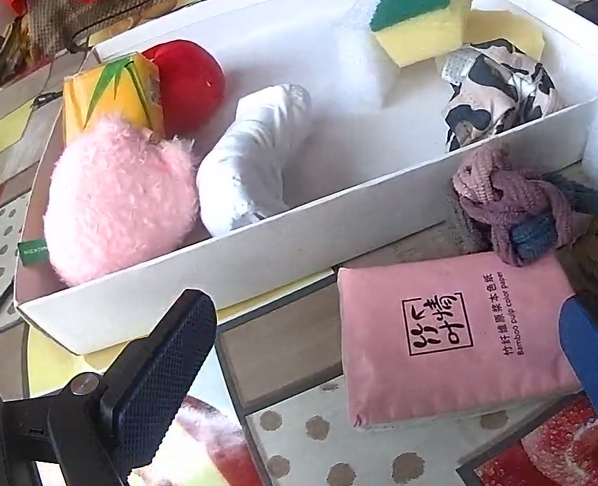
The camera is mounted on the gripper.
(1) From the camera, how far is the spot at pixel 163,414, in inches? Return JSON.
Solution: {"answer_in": 3.4}
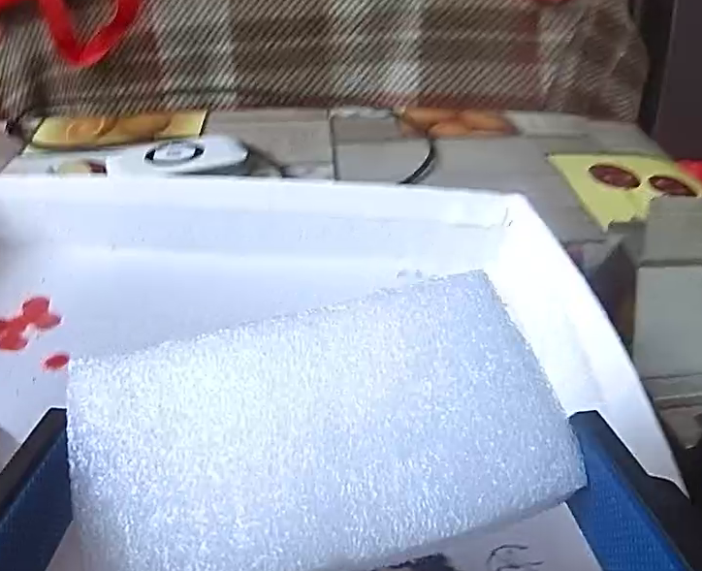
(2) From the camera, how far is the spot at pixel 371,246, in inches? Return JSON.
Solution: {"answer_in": 11.5}
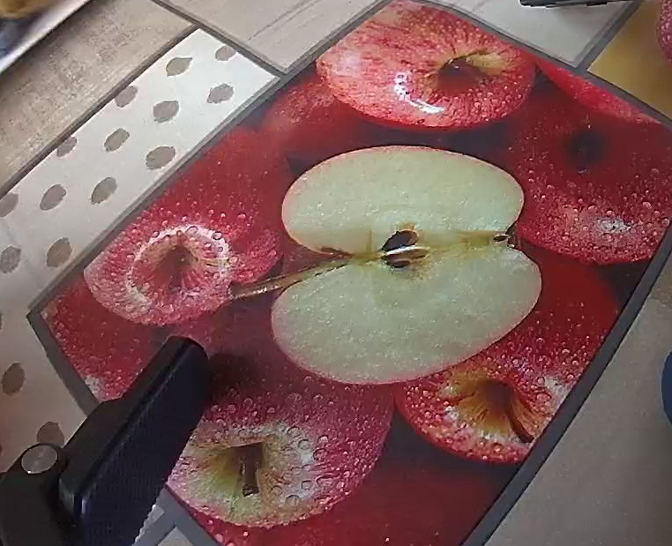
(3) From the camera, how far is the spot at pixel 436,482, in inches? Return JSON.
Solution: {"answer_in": 4.0}
